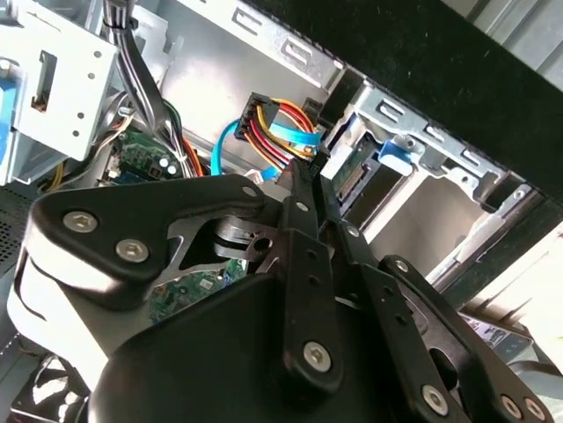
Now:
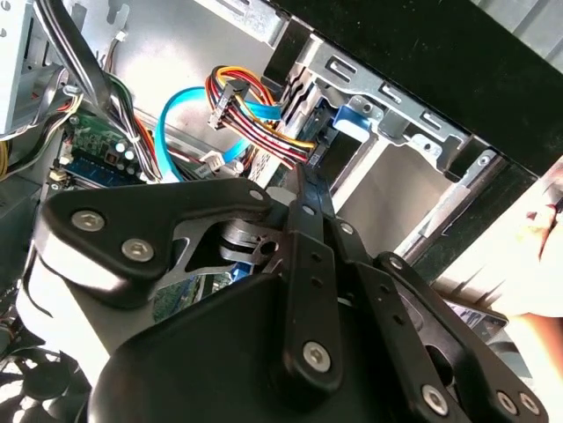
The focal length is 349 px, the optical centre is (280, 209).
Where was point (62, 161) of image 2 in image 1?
[110, 174]
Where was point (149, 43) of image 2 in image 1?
[195, 68]
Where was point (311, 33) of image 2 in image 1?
[364, 80]
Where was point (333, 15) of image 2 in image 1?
[387, 66]
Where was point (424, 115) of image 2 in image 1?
[464, 153]
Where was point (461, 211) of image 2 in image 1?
[496, 240]
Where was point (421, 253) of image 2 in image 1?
[456, 277]
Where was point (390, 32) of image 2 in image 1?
[437, 81]
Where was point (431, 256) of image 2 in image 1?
[465, 280]
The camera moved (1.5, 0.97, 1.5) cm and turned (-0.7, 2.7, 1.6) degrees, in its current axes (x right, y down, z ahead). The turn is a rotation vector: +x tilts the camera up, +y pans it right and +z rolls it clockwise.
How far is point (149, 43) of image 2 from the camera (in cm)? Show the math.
Match in image 1: (195, 68)
Lens distortion: small
Without the rotation = (195, 68) rotated by (0.7, -2.7, -1.6) degrees = (173, 64)
Shift in x = 173 − 149 = 24 px
Pixels from centre = 173 − 280 = -107 px
Depth = (focal length × move right − pixels from centre × move ahead) ÷ shift = (349 × 1.5 − (-107) × 1.5) ÷ 24 = (523.5 − (-160.5)) ÷ 24 = 684 ÷ 24 = 28.5 cm
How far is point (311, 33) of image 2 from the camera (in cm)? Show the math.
Match in image 1: (364, 80)
Lens distortion: small
Without the rotation = (364, 80) rotated by (0.7, -2.7, -1.6) degrees = (343, 74)
Shift in y = 74 − 33 = 41 px
Pixels from centre = 74 − 209 = -135 px
Depth = (focal length × move down − pixels from centre × move ahead) ÷ shift = (349 × 0.97 − (-135) × 1.5) ÷ 41 = (338.53 − (-202.5)) ÷ 41 = 541.03 ÷ 41 = 13.2 cm
